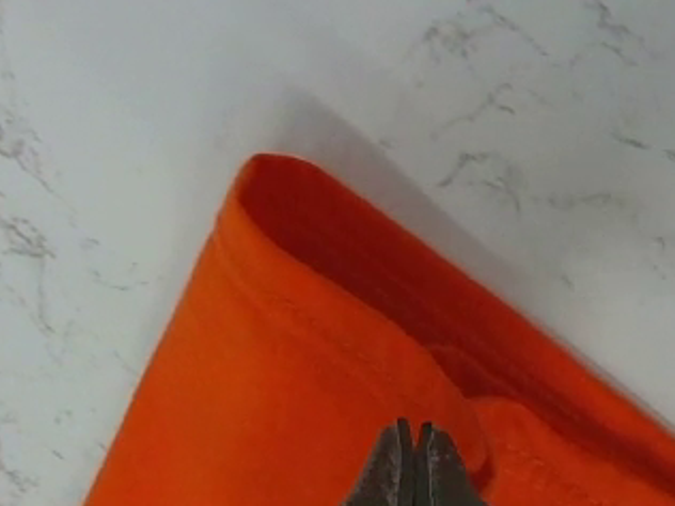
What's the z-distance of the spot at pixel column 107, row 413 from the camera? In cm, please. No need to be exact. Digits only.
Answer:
26
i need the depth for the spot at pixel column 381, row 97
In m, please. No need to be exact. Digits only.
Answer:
0.20
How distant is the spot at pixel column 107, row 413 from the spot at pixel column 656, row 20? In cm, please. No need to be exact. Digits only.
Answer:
19
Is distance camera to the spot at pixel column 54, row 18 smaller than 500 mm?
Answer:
Yep.
